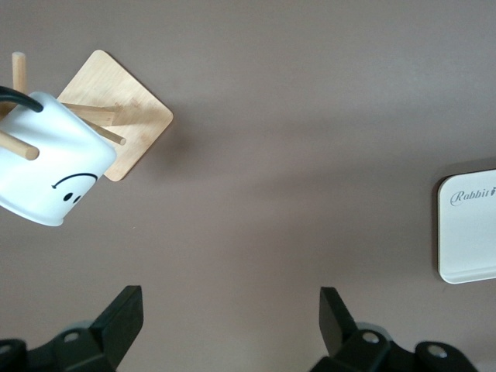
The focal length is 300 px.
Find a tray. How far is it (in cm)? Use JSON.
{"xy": [473, 248], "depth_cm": 58.5}
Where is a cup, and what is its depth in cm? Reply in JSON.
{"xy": [47, 167], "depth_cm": 23.3}
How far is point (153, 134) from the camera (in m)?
0.51
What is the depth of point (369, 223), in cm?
57.1
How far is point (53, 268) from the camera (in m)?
0.56
